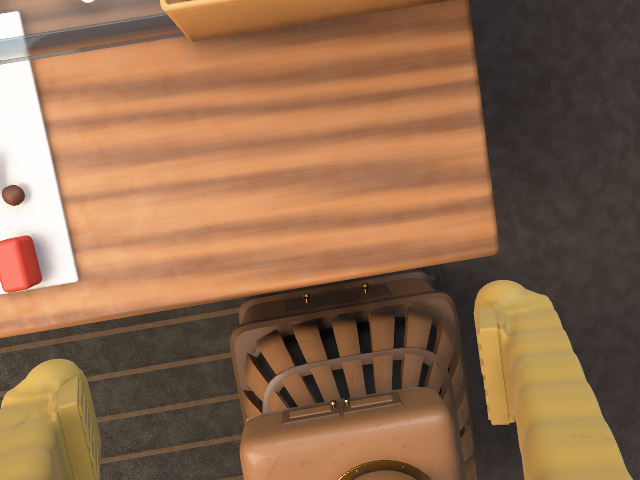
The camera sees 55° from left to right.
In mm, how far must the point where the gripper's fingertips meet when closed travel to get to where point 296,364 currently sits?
1054

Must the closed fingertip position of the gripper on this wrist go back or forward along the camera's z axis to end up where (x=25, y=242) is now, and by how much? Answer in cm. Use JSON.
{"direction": "forward", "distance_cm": 65.2}

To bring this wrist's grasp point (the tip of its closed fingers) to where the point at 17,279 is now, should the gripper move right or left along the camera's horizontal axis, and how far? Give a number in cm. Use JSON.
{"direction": "left", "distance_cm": 41.7}

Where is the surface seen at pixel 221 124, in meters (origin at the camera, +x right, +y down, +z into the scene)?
(-0.147, -0.172, 0.908)

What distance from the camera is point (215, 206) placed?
3.032 ft

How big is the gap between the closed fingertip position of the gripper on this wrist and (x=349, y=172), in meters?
0.716

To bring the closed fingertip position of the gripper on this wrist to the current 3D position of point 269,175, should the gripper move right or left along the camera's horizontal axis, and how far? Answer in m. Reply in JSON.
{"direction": "left", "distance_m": 0.065}

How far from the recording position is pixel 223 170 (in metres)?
0.917

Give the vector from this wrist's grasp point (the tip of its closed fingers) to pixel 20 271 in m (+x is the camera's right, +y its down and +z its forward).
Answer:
(-0.412, -0.004, 0.634)

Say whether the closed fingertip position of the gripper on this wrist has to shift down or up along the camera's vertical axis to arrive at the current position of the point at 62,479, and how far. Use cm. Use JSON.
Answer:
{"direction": "down", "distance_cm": 2.0}

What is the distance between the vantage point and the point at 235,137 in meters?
0.912

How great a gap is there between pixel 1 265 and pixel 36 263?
0.171ft

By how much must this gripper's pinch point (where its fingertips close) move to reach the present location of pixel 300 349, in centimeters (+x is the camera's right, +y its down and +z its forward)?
(-2.9, 18.1, 105.1)

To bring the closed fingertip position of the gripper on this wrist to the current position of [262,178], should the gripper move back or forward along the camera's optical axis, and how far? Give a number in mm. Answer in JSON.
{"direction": "forward", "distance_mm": 693}

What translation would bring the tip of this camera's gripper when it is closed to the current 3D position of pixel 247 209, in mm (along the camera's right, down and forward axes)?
(-98, -95, 698)

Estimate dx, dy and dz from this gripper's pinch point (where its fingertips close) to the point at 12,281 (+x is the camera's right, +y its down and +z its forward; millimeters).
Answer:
(-424, 10, 635)

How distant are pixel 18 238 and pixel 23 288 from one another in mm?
72

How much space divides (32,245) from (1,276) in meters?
0.063

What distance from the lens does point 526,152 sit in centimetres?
165.7

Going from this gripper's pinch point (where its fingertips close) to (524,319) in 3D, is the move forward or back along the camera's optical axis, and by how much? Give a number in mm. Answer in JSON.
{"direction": "back", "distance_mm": 32}
